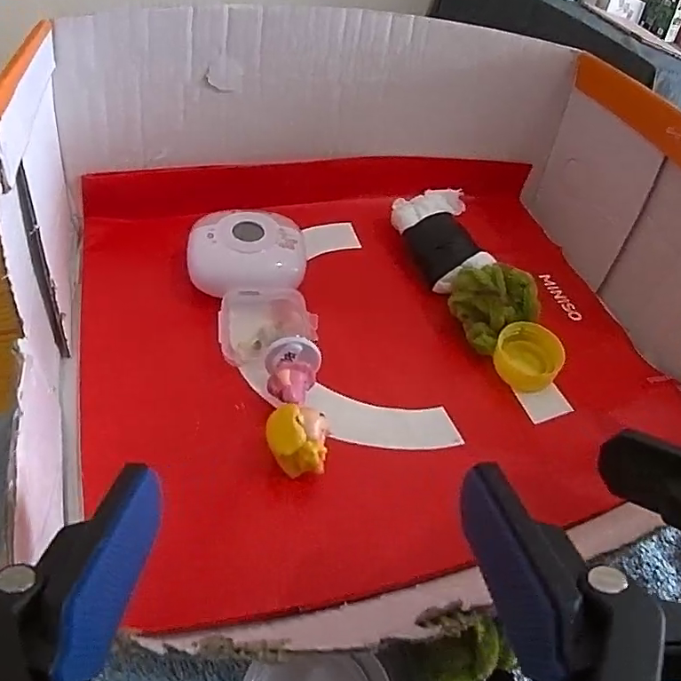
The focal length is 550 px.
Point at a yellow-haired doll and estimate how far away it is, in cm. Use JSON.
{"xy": [296, 430], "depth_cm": 16.7}
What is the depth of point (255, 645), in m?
0.104
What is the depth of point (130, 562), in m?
0.093
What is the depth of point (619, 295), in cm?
26.2
